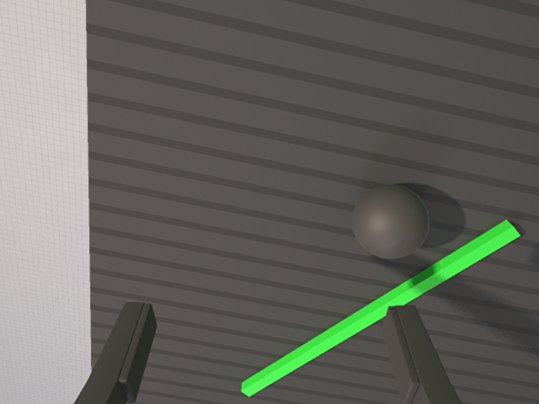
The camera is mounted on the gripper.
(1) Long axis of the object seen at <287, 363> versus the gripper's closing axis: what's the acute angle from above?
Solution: approx. 44°
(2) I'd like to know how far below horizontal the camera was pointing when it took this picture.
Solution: approx. 62°
